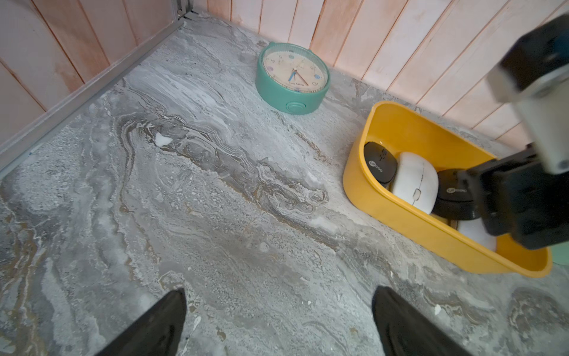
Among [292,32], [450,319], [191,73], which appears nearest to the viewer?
[450,319]

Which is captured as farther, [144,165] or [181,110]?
[181,110]

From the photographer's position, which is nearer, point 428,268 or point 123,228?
point 123,228

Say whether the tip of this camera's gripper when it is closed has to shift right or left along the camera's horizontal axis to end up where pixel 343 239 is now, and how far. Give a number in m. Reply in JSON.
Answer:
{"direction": "right", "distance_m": 0.078}

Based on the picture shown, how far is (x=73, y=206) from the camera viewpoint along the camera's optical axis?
195mm

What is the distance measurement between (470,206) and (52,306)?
0.436 metres

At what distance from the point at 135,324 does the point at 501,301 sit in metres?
0.391

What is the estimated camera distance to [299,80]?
12.60 inches

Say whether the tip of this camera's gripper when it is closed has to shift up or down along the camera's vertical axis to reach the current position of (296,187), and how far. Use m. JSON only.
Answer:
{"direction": "up", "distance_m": 0.044}

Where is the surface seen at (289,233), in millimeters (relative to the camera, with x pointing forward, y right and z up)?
(231, 11, -56)

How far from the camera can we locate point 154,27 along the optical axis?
397mm

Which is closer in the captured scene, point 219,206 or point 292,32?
point 219,206

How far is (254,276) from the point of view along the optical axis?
0.203 meters

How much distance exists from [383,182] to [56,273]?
1.123 ft

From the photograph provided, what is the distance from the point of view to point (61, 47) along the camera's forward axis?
0.888 ft

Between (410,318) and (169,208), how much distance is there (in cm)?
21.9

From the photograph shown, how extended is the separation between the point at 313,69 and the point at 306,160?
0.537 ft

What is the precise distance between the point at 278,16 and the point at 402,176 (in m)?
0.387

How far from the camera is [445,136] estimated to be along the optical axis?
29.1cm

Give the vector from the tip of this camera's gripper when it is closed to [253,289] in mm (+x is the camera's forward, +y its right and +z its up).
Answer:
(102, -26, -49)

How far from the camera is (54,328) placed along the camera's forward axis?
0.155 metres

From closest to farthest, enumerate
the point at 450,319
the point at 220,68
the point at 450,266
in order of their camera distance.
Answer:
the point at 450,319, the point at 450,266, the point at 220,68

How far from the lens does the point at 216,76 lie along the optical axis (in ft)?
1.069

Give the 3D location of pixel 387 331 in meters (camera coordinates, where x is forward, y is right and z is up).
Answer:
(0.085, 0.046, -0.060)

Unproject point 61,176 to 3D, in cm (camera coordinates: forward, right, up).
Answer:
(20.5, -22.5, 0.5)

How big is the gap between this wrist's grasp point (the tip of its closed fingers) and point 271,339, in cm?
12.1

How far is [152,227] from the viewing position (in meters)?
0.203
